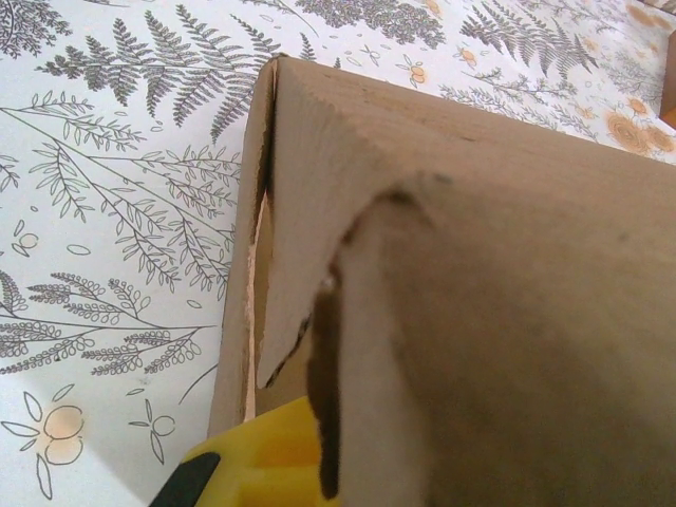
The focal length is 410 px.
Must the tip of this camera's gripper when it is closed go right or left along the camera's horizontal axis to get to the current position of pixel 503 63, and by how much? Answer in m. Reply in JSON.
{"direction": "right", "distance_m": 0.128}

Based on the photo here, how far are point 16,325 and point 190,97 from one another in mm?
128

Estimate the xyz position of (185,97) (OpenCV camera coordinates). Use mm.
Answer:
(-78, -78, 205)

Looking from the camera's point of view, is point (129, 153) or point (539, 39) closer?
point (129, 153)

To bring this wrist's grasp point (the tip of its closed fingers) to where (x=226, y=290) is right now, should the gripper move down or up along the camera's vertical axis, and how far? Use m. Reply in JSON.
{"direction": "up", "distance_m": 0.020}

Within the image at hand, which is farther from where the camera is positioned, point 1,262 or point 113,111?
point 113,111

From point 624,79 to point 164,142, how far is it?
424mm

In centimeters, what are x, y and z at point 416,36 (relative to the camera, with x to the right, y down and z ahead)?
(5.6, -16.1, 30.3)

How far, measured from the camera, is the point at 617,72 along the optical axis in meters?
0.393

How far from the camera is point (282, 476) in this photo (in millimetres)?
60

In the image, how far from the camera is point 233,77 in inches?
8.77

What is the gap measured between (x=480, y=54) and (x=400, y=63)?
85 millimetres

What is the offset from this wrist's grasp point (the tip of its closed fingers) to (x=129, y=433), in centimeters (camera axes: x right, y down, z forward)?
(-7.1, 2.4, 3.9)

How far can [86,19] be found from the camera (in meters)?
0.208

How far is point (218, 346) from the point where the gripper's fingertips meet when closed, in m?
0.078

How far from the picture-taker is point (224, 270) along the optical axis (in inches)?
6.67

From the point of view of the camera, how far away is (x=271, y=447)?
72mm

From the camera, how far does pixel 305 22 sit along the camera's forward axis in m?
0.267

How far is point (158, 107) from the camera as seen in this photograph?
19.7 cm

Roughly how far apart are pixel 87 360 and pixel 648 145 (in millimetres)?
421

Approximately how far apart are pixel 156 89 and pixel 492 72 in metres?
0.244

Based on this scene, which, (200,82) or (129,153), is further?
(200,82)

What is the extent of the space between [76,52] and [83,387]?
0.525ft

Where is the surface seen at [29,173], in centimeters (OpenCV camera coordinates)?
(-12.4, -3.2, 16.1)

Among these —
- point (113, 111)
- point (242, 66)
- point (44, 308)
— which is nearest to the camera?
point (44, 308)

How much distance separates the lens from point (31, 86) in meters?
0.180

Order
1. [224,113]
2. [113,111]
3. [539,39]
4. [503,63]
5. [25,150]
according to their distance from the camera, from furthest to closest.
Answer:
1. [539,39]
2. [503,63]
3. [224,113]
4. [113,111]
5. [25,150]
